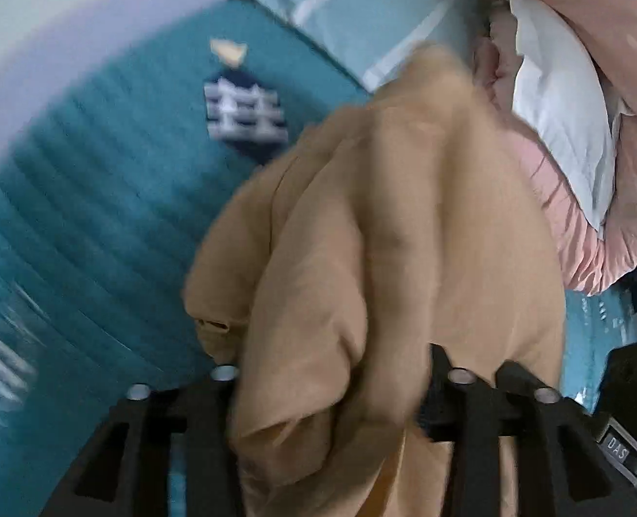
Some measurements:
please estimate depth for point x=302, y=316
~0.090 metres

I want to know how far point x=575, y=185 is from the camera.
~0.271 metres

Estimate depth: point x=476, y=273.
~0.122 metres

